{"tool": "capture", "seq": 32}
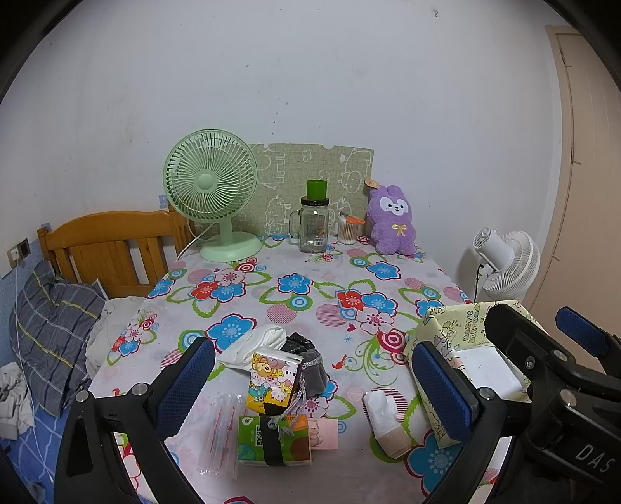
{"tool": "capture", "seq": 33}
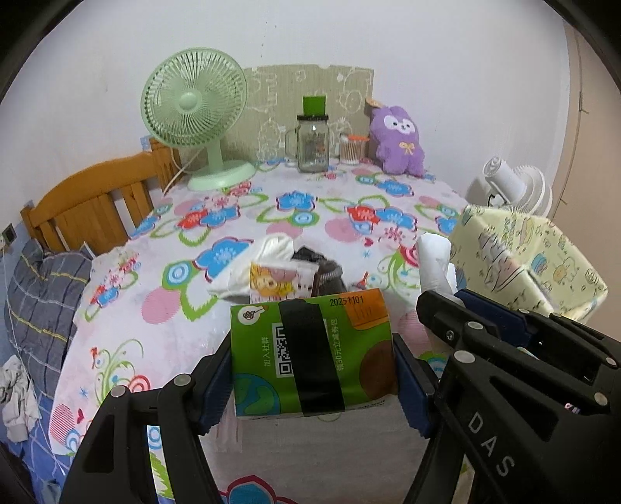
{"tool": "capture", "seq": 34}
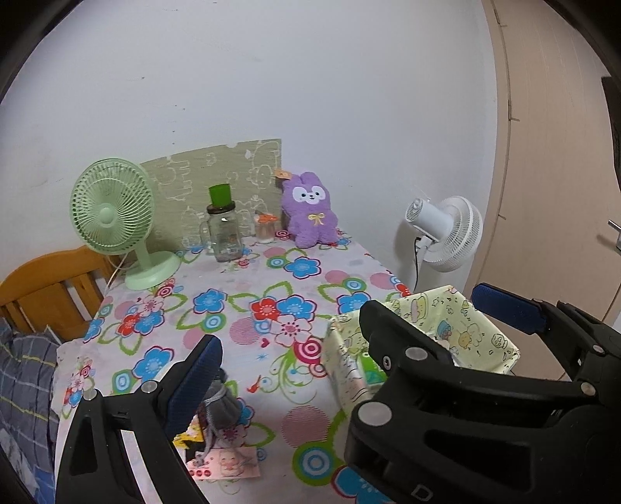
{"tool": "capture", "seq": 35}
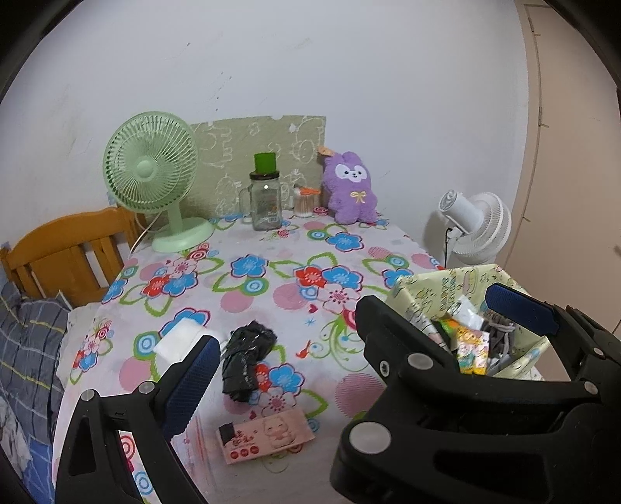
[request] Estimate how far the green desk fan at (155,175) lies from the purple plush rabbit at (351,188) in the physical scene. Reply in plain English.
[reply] Straight line: 46.7cm.
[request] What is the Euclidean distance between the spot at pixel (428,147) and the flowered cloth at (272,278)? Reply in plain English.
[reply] 72.1cm
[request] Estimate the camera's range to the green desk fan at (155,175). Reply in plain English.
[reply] Depth: 35.5cm.
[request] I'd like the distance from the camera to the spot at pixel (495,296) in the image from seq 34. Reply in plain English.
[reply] Looks like 11.9cm.
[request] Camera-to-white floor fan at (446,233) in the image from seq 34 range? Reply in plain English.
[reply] Looks like 72.6cm.
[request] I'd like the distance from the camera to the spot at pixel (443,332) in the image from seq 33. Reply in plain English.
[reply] Close to 9.1cm.
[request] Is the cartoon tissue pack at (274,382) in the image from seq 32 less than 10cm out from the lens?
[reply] No.
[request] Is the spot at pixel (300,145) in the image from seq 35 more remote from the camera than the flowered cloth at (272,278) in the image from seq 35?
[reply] Yes.
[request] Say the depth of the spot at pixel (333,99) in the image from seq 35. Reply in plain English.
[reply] That's 55.6cm.
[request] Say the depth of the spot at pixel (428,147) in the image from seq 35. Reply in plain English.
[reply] The spot at pixel (428,147) in the image from seq 35 sits about 70.1cm away.
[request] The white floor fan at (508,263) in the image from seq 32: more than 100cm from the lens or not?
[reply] No.
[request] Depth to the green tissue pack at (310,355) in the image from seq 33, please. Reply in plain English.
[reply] I'd say 9.6cm.
